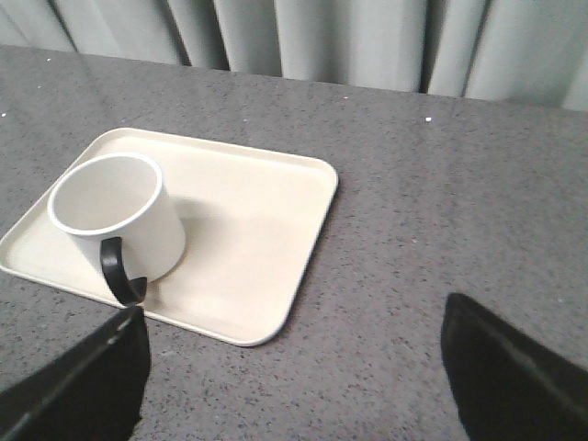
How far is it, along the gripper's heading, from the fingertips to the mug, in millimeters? 306
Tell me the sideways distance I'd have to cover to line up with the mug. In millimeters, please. left 175
